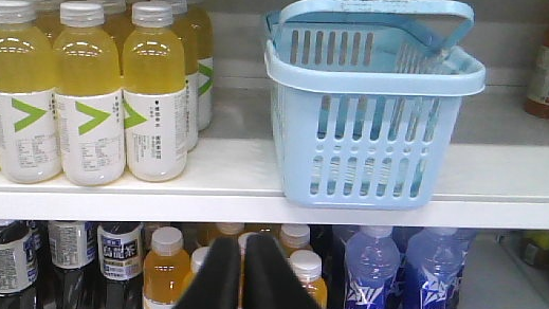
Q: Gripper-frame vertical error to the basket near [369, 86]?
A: 4.6cm down
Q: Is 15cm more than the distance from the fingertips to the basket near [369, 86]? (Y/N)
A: N
